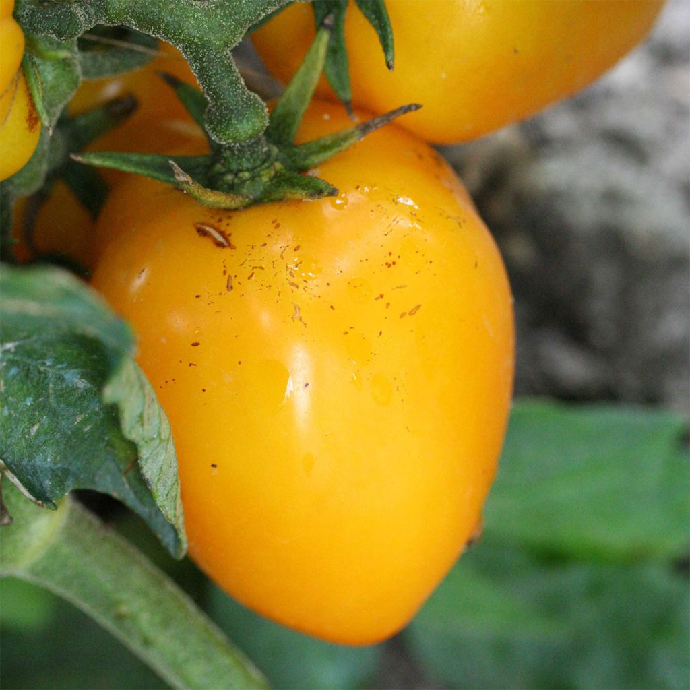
Operator: Farther one, the surface at (x=87, y=534) or the tomato calyx at (x=255, y=155)? Use a full sentence.
Robot: As for the surface at (x=87, y=534) and the tomato calyx at (x=255, y=155), the farther away is the surface at (x=87, y=534).
Operator: What distance separates the ripe tomato at (x=325, y=376) from the tomato calyx at (x=255, y=155)? Use a full sentence.
Robot: The distance of the ripe tomato at (x=325, y=376) from the tomato calyx at (x=255, y=155) is about 1.2 inches.
Operator: please estimate depth for the ripe tomato at (x=325, y=376)
Use a full sentence.
Robot: Seen from the camera, the ripe tomato at (x=325, y=376) lies at a depth of 7.3 inches.
Operator: What distance is the surface at (x=209, y=290) from the camera at? Use a full sentence.
Robot: The estimated depth of the surface at (x=209, y=290) from the camera is 7.3 inches.
Operator: If you measured straight from the surface at (x=277, y=63) to the surface at (x=209, y=290) with a ruler, what would you get? Use a full sentence.
Robot: The surface at (x=277, y=63) and the surface at (x=209, y=290) are 1.7 inches apart.
Operator: Could you tell me how far apart the surface at (x=348, y=471) and the surface at (x=87, y=534) really are? Use a full sentence.
Robot: distance from the surface at (x=348, y=471) to the surface at (x=87, y=534) is roughly 2.1 inches
Operator: How far does the camera sit from the surface at (x=277, y=63)? Use a full sentence.
Robot: The distance between the lens and the surface at (x=277, y=63) is 8.2 inches.
Operator: Tell me if the surface at (x=348, y=471) is beyond 4.1 inches from the camera. Write 1 for yes and 0 for no.
Robot: 1
